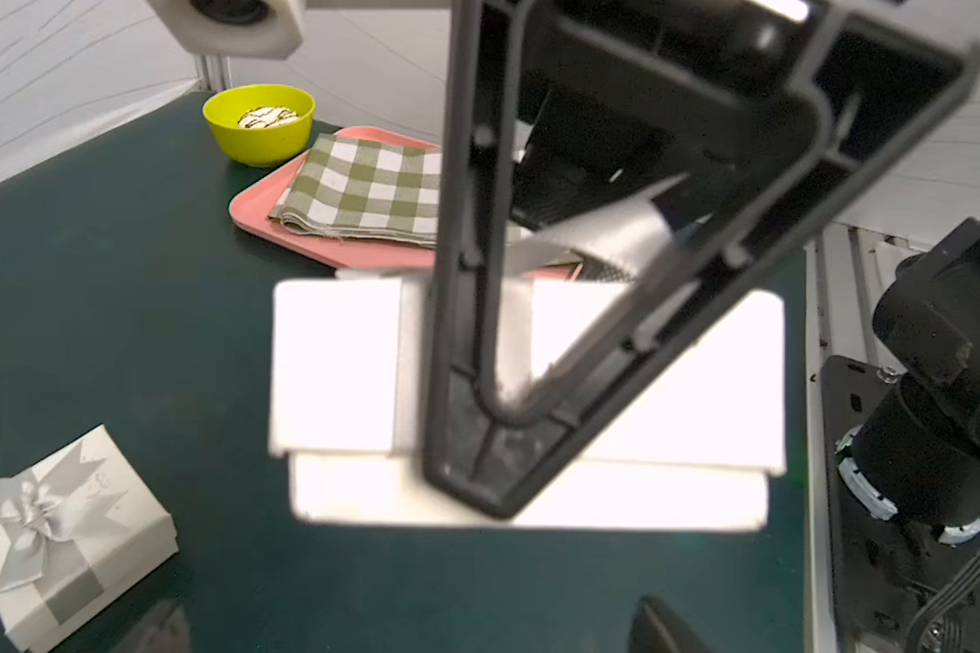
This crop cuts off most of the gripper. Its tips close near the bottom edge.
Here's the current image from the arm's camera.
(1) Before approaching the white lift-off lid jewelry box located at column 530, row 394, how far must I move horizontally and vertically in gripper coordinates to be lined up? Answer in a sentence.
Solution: Move the gripper 1.8 cm to the right and 4.0 cm up.
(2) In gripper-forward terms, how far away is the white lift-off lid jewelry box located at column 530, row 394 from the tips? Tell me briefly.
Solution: 0.8 cm ahead.
